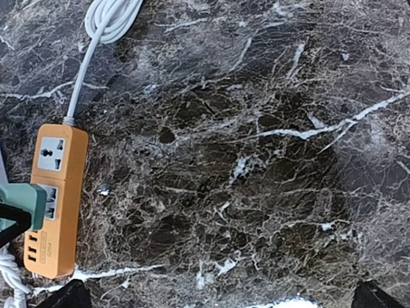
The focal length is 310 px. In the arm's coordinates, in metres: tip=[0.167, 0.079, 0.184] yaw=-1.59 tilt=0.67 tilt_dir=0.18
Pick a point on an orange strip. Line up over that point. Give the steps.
Orange strip: pixel (62, 188)
Going straight down, the gripper lands at: (254, 245)
Gap right in the image ≈ -0.183 m
Gap up in the image ≈ 0.049 m
Image right, in the arm's axes = (cos(yaw), sin(yaw)) = (cos(-1.59), sin(-1.59)) = (-0.019, -1.000)
Image up, in the arm's axes = (-sin(yaw), cos(yaw)) = (1.000, -0.019)
Move = gap right * image right + gap up * image up = -0.183 * (-0.019, -1.000) + 0.049 * (1.000, -0.019) = (0.052, 0.182) m
Goal = tip + move = (0.167, 0.079) + (0.052, 0.182) = (0.219, 0.261) m
Distance to move = sqrt(0.052^2 + 0.182^2) = 0.189 m
Lined up before the move (within 0.02 m)? 0.189 >= 0.02, so no
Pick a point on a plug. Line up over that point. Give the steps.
Plug: pixel (20, 197)
Going straight down, the gripper lands at: (254, 245)
Gap right in the image ≈ -0.196 m
Gap up in the image ≈ 0.036 m
Image right, in the arm's axes = (cos(yaw), sin(yaw)) = (cos(-1.59), sin(-1.59)) = (-0.019, -1.000)
Image up, in the arm's axes = (-sin(yaw), cos(yaw)) = (1.000, -0.019)
Move = gap right * image right + gap up * image up = -0.196 * (-0.019, -1.000) + 0.036 * (1.000, -0.019) = (0.040, 0.195) m
Goal = tip + move = (0.167, 0.079) + (0.040, 0.195) = (0.207, 0.274) m
Distance to move = sqrt(0.040^2 + 0.195^2) = 0.199 m
Lined up before the move (within 0.02 m)? 0.199 >= 0.02, so no
